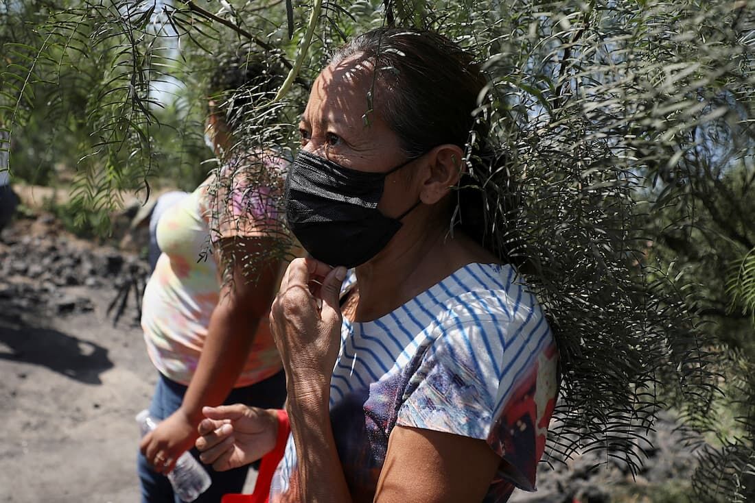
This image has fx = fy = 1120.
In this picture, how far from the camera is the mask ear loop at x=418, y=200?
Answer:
1.20 m
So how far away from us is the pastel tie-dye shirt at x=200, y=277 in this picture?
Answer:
1.72 m
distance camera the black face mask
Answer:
1.20 m
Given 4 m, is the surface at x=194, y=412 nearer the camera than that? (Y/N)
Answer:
Y
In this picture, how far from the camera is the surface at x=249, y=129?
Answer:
1.30 m
